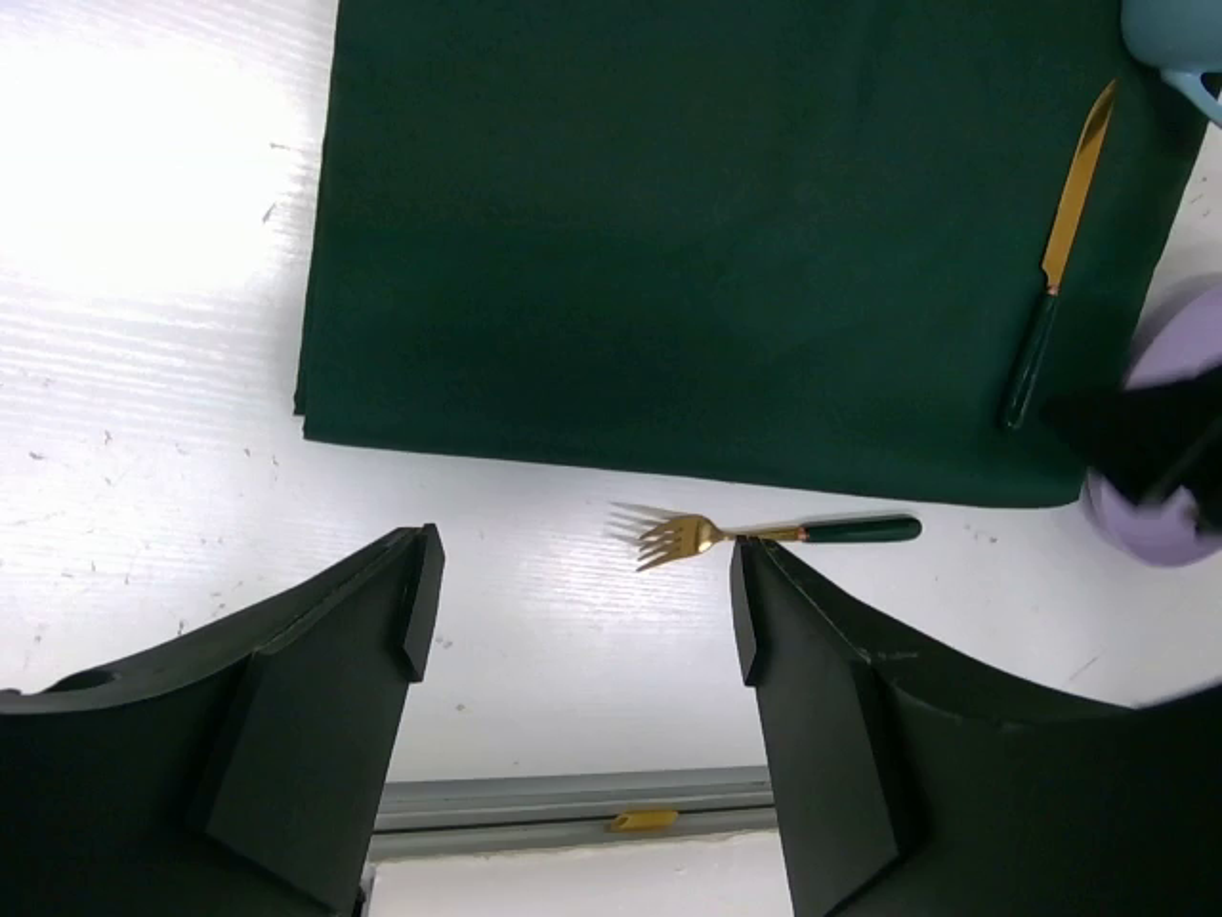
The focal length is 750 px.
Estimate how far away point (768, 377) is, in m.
0.38
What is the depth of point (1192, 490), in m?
0.33
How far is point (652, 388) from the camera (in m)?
0.36
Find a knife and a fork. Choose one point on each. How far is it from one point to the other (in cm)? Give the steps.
Knife: pixel (1024, 373), depth ≈ 43.5 cm
Fork: pixel (669, 535), depth ≈ 40.3 cm
Offset in the image plane ≈ 22.9 cm
Depth offset = 43.5 - 40.3 = 3.2 cm
Total distance = √(offset in the image plane² + depth offset²) = √(22.9² + 3.2²) = 23.1 cm
